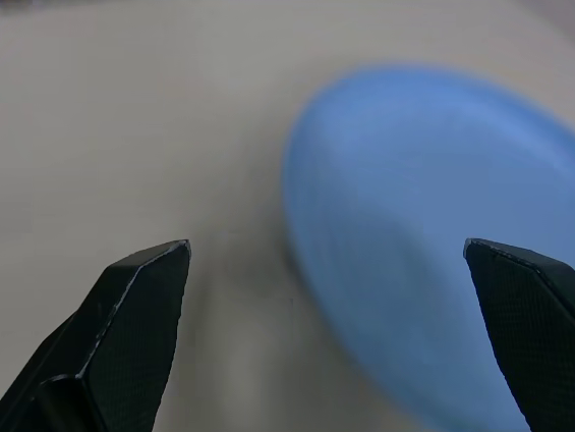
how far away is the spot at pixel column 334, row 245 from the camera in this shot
15.0 centimetres
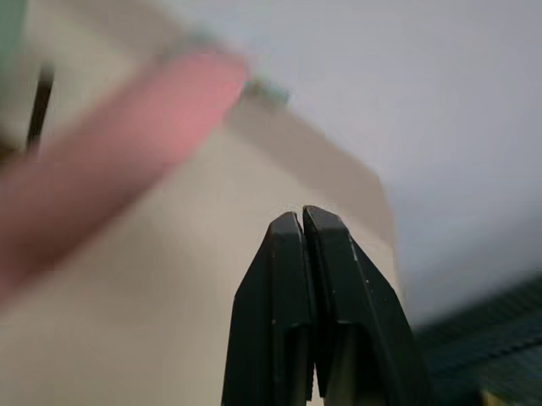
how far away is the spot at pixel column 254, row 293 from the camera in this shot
6.7 centimetres
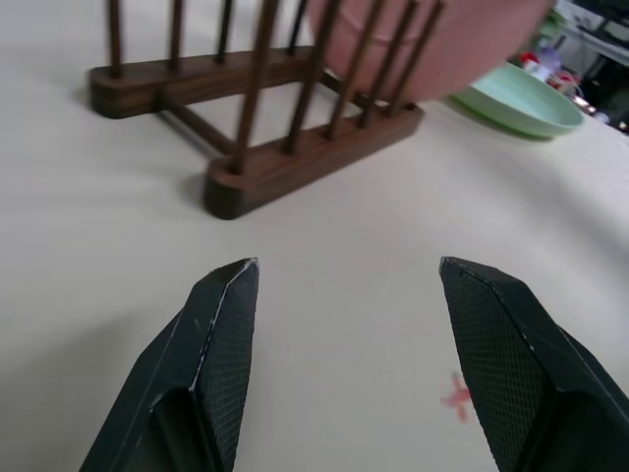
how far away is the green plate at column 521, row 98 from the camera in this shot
48.7 centimetres
